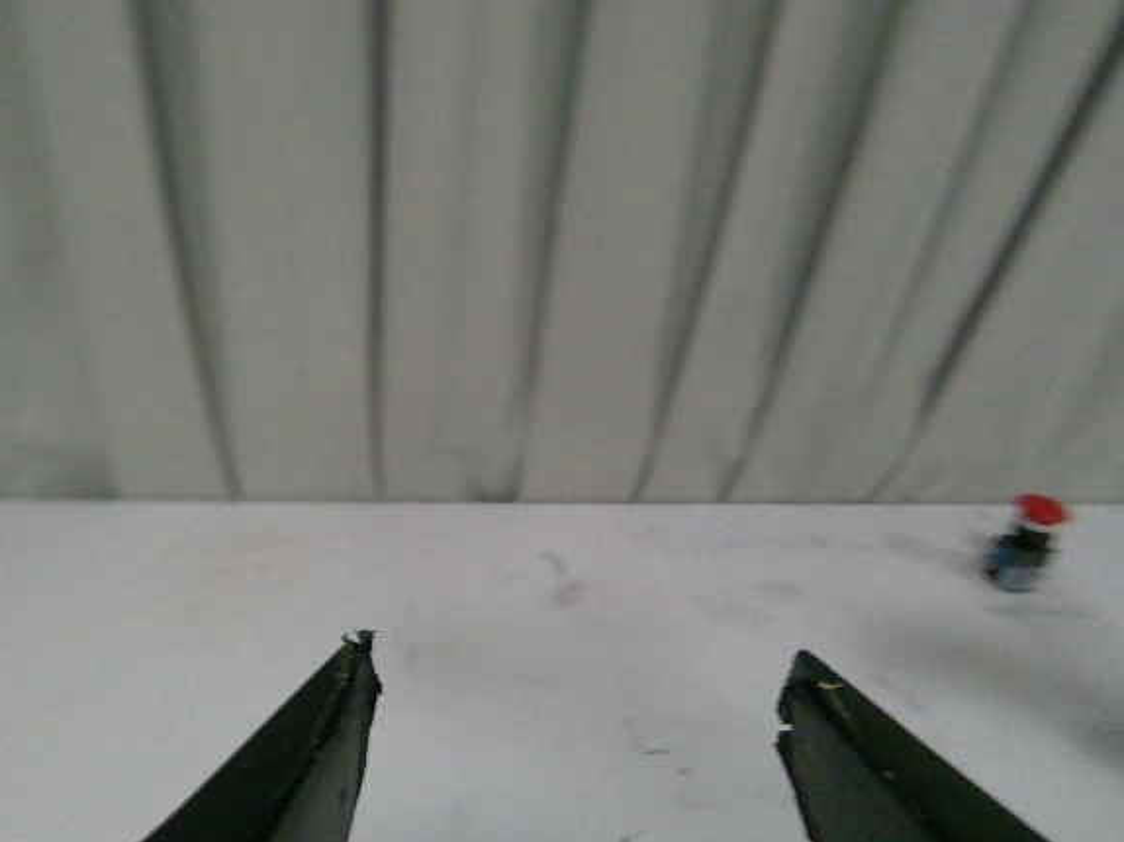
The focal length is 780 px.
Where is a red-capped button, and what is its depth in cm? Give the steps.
Pixel: (1027, 541)
Endpoints: (1003, 588), (1047, 498)
Size in the image = √((1047 − 1003)² + (588 − 498)²) = 100 px
Real size ≈ 8.0 cm
Depth = focal length × real size / size in the image = 780 × 8.0 / 100 = 62.4 cm
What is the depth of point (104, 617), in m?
0.547
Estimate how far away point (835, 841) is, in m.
0.086
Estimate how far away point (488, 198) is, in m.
0.526
